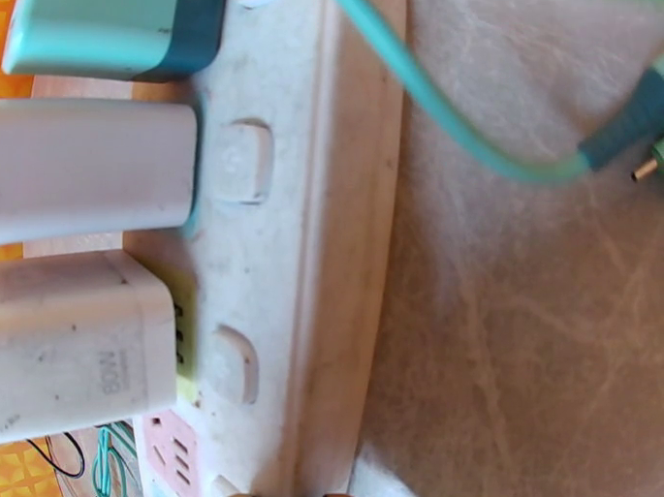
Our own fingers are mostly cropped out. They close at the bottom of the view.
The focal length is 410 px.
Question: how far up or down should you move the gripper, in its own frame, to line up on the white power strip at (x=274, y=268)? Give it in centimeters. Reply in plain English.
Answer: The TCP, moving up or down in the gripper's own frame to center on the white power strip at (x=274, y=268), needs to go 5.5 cm up.

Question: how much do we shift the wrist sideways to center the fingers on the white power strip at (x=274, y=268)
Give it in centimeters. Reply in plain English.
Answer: The left/right gap between the gripper fingers and the white power strip at (x=274, y=268) measures 0.5 cm to the left.

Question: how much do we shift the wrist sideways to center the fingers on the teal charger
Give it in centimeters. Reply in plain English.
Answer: The left/right gap between the gripper fingers and the teal charger measures 3.4 cm to the left.

